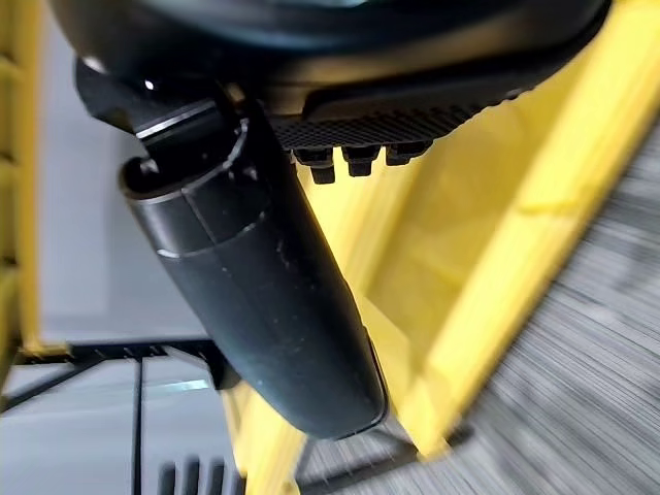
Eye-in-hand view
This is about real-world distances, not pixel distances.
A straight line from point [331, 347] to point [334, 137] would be 52 millimeters long.
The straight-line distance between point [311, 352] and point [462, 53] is 66 millimeters.
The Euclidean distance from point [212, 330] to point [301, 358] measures 21 millimeters.
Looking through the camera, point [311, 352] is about 75 millimeters away.
